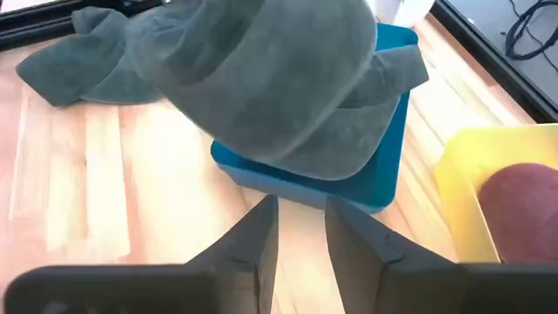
The blue bin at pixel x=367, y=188 lies to the gripper's right.
Only counting the approach direction, the blue bin is forward of the fingertip plane by 7 inches.
To grasp the yellow tray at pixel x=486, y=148, the jaws have to slide right.
Along the camera's viewing axis, the yellow tray is 12 inches out.
